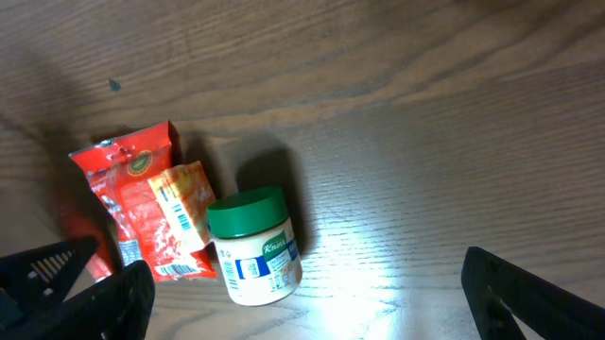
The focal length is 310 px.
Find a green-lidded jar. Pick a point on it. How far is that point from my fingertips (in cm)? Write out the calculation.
Where the fingertips would meet: at (299, 281), depth ≈ 9.5 cm
Green-lidded jar: at (249, 216), depth ≈ 23.2 cm
Ahead = object depth − fingertip depth = 23.2 − 9.5 = 13.7 cm
Right of the fingertips ≈ -3.8 cm
Down from the fingertips ≈ 0.2 cm
Total distance = √(ahead² + right² + down²) = √(13.7² + (-3.8)² + 0.2²) = 14.2 cm
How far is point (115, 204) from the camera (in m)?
0.300
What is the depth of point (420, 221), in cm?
25.8
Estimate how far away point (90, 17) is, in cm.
30.5
